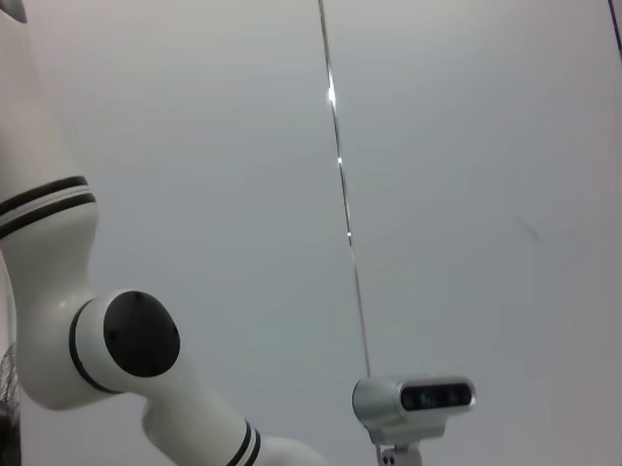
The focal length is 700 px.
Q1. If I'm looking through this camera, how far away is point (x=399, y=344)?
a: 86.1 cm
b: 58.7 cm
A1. a

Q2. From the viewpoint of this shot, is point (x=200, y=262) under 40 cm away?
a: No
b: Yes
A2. a

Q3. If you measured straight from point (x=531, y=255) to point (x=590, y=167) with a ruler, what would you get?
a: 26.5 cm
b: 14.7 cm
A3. b

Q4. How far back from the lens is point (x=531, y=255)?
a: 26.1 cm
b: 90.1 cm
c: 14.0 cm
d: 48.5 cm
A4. b

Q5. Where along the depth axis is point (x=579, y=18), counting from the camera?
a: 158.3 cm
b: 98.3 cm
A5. b

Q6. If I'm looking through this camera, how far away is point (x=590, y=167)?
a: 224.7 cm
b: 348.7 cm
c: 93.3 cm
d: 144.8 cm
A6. c

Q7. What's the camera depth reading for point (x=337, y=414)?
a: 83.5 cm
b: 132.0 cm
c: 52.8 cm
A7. a

